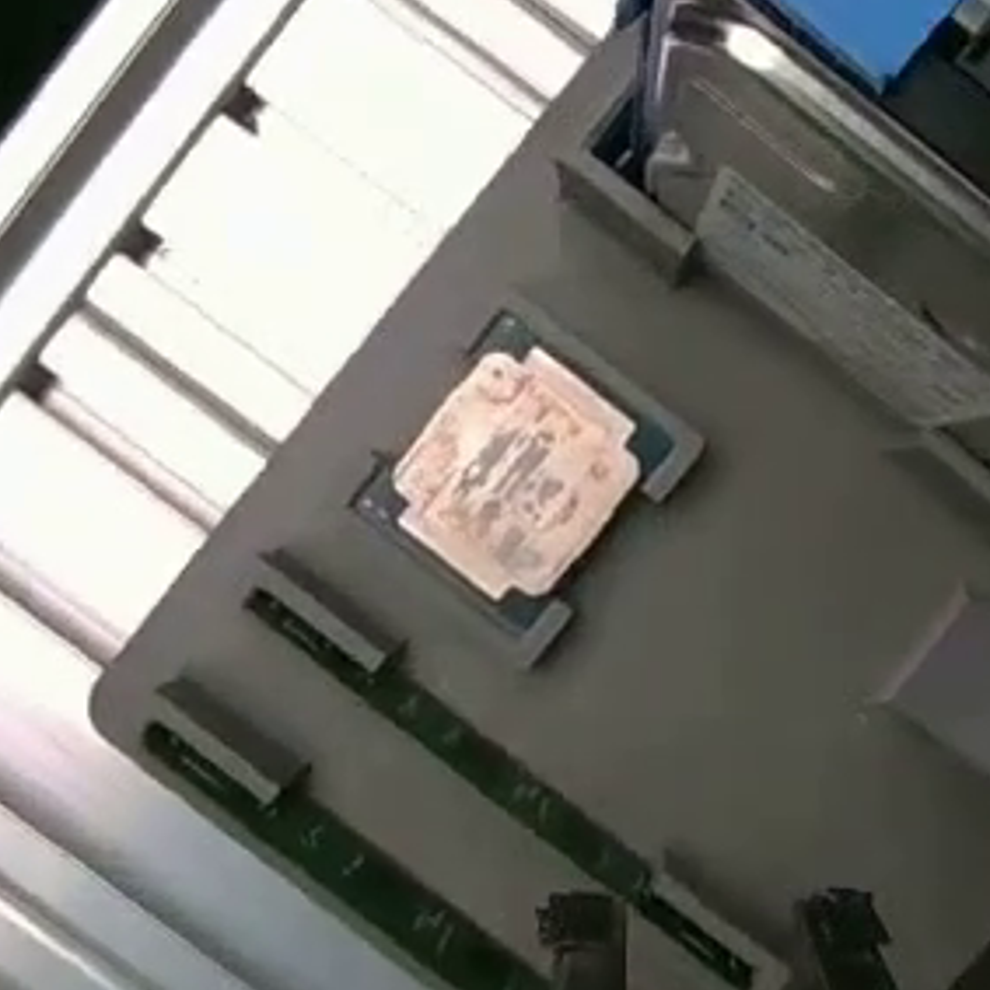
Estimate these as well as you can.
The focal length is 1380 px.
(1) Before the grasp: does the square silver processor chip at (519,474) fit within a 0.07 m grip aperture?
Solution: Yep.
